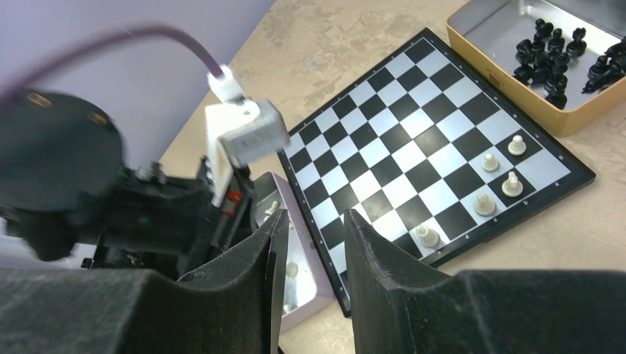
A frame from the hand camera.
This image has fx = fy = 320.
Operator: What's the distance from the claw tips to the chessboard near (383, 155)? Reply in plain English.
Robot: The distance separating the chessboard from the fingertips is 27.2 cm.
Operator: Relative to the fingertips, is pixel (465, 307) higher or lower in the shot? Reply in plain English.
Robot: In the shot, pixel (465, 307) appears lower than the fingertips.
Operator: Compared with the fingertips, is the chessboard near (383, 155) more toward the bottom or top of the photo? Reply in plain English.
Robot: The chessboard near (383, 155) is closer to the top edge than the fingertips.
